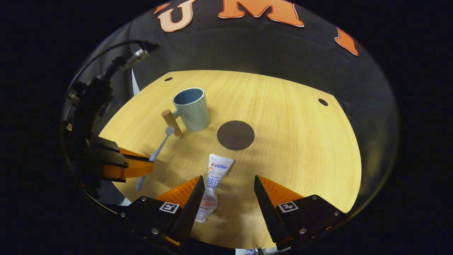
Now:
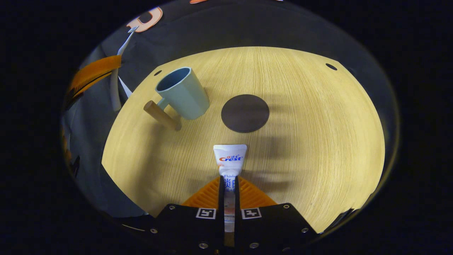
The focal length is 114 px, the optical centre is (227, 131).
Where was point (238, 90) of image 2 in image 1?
[234, 116]
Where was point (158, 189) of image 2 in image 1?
[150, 182]
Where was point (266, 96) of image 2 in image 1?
[255, 125]
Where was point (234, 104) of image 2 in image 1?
[229, 127]
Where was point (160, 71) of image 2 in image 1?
[171, 78]
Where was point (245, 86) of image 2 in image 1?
[240, 114]
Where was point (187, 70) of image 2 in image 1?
[201, 92]
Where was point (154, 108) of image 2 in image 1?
[170, 116]
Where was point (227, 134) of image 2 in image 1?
[219, 148]
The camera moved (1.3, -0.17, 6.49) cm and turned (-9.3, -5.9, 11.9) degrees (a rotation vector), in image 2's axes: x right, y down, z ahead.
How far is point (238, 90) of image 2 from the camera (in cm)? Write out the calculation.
Same point in image 1: (234, 116)
Lens distortion: too large to triangulate
Depth ~ 24.6 cm
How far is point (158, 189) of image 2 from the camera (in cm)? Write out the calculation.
Same point in image 1: (150, 182)
Lens distortion: too large to triangulate
Depth ~ 17.7 cm
